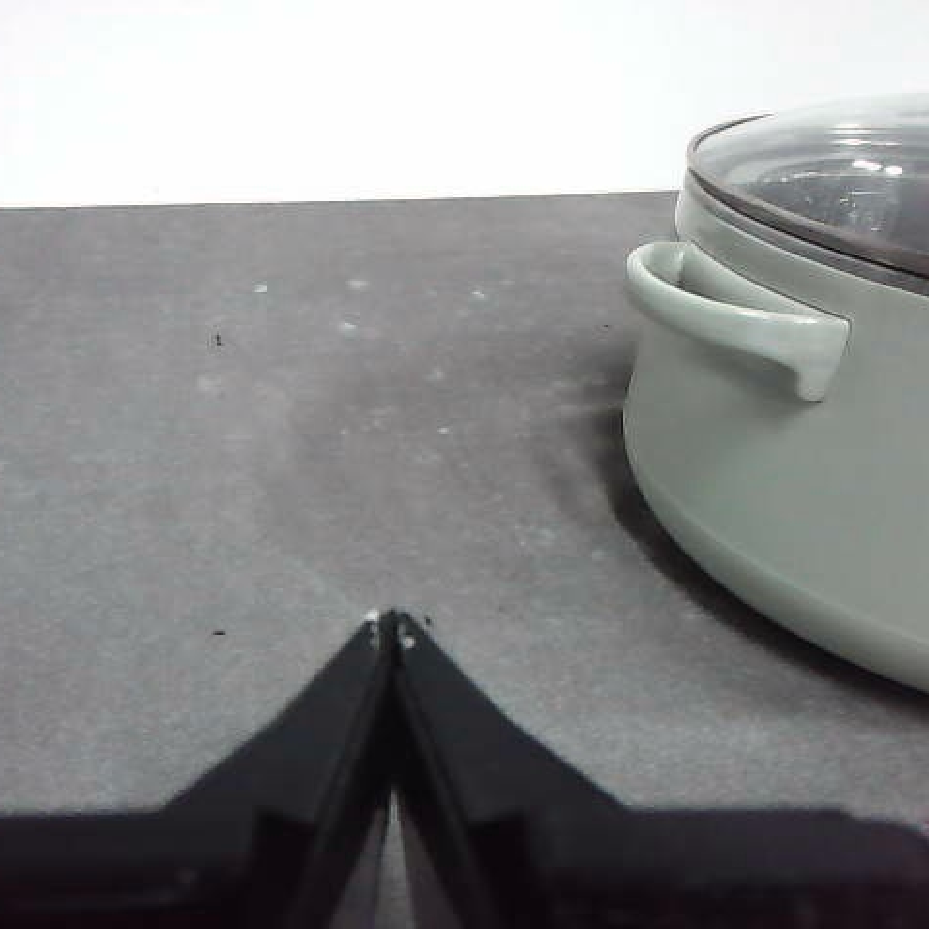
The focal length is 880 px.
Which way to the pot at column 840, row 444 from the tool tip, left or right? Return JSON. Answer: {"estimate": "right"}
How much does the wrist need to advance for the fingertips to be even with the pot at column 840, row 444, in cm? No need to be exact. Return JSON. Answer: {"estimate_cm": 12}
